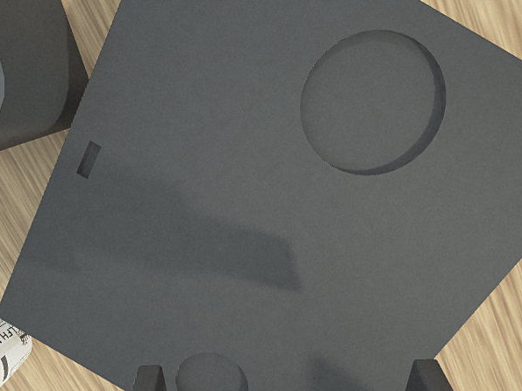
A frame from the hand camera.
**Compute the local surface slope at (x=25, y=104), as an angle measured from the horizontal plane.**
90°

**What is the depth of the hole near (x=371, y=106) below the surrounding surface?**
3 mm

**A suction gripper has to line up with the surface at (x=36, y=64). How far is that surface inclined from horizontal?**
90°

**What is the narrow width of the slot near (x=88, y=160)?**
6 mm

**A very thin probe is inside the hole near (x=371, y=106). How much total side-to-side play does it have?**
54 mm

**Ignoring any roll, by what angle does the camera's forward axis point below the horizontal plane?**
77°

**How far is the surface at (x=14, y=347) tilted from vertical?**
5°

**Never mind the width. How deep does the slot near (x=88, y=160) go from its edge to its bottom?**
4 mm

